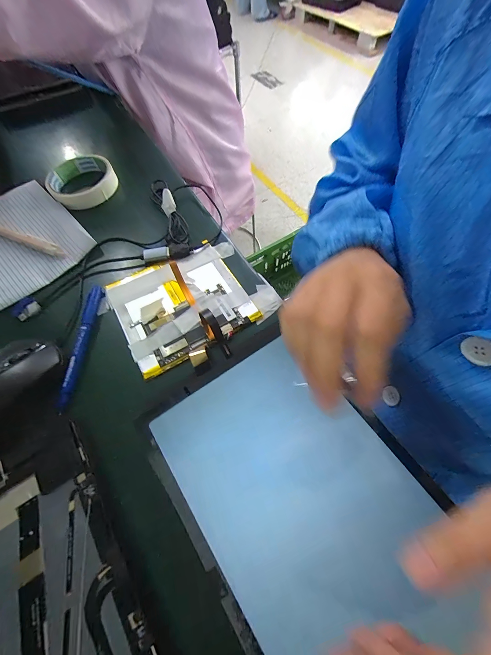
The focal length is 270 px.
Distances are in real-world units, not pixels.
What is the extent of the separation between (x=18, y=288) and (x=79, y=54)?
0.390m

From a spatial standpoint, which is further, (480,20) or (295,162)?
(295,162)

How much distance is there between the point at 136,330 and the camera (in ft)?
0.920

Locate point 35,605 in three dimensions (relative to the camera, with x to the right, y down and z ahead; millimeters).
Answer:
(-137, 181, 179)

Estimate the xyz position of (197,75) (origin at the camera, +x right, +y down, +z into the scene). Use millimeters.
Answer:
(-102, -530, 579)

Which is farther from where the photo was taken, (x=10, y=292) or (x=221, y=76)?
(x=221, y=76)

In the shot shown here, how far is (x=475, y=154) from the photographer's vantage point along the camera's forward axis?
0.510ft

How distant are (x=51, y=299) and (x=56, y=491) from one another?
0.198m

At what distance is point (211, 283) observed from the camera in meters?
0.302

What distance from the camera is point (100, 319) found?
28.7 centimetres

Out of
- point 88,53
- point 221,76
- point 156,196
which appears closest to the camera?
point 156,196

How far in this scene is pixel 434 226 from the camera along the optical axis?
0.607ft

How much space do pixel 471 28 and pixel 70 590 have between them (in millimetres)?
414

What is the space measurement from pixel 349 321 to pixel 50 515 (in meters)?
0.250

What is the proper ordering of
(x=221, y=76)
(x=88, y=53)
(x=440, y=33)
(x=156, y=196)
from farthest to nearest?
(x=221, y=76), (x=88, y=53), (x=156, y=196), (x=440, y=33)

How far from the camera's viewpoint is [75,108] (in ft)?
1.674

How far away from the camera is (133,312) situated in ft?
0.955

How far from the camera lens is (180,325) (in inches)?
10.89

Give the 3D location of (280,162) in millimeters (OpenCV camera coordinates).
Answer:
(196, -936, 1560)

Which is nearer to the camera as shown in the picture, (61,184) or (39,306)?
(39,306)

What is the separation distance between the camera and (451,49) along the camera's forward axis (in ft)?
0.518

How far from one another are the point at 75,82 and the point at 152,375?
0.556 meters

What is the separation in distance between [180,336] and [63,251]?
195 mm
